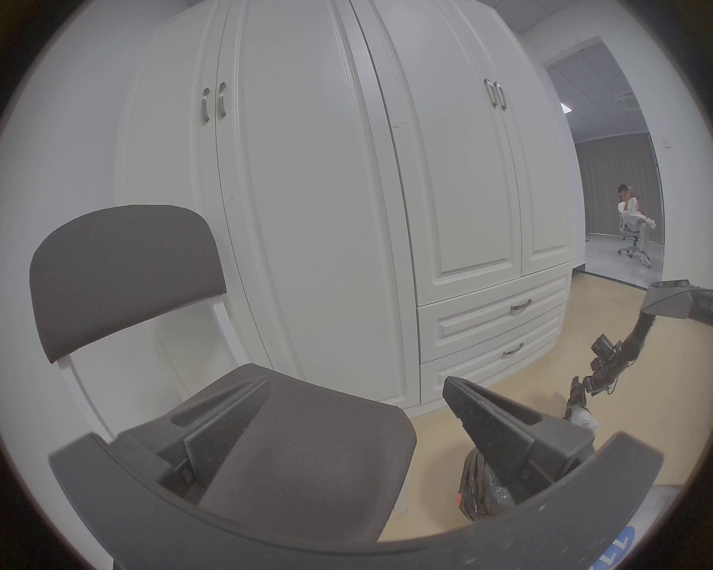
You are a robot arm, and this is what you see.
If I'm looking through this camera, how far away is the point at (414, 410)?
It's about 58.3 centimetres away.

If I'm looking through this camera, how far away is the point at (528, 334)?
It's about 57.9 centimetres away.

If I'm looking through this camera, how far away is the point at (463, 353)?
It's about 54.1 centimetres away.

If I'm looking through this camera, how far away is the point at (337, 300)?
It's about 44.3 centimetres away.

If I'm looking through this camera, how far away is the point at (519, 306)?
It's about 51.6 centimetres away.

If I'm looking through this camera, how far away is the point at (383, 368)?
It's about 50.9 centimetres away.

